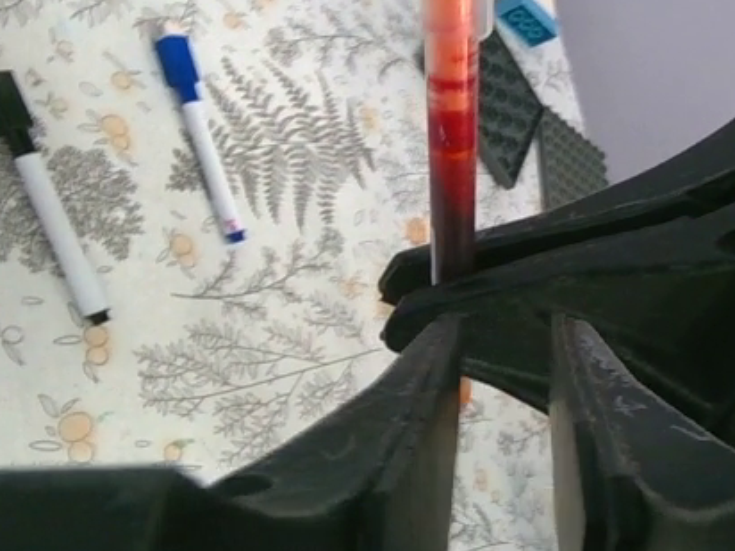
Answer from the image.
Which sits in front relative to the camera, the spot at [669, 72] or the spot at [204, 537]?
spot at [204, 537]
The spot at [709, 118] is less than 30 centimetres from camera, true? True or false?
False
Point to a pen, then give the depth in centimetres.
[450, 72], 13.9 centimetres
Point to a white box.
Not found
